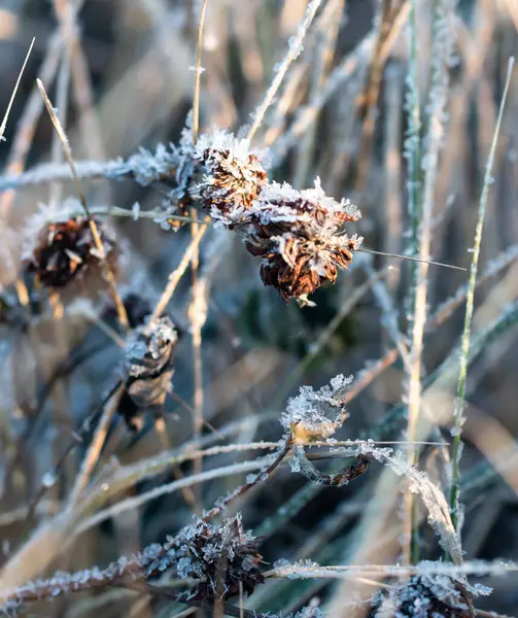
What gripper opening do I need for the seed pod at (299, 237) (millimetres)? Use a full sentence.
=> The breadth of the seed pod at (299, 237) is about 13 millimetres.
